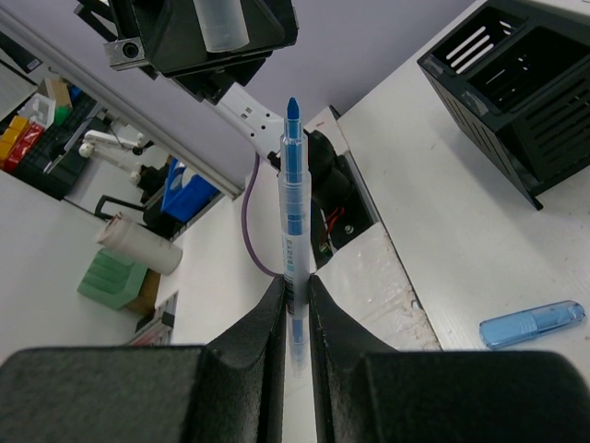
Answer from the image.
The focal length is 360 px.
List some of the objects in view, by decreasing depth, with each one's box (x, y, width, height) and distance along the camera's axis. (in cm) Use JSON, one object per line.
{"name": "cardboard box", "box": [40, 78, 32, 31], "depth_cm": 322.5}
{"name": "red plastic bin", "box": [4, 124, 40, 49], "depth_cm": 284.7}
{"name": "black plastic crate", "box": [13, 92, 84, 108], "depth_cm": 274.9}
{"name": "blue plastic bin", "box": [162, 159, 56, 64], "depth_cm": 113.3}
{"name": "white cylindrical container", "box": [95, 213, 88, 62], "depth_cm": 82.2}
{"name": "black plastic crate", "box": [419, 0, 171, 210], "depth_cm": 36.8}
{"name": "translucent plastic tube", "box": [479, 301, 106, 48], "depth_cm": 33.1}

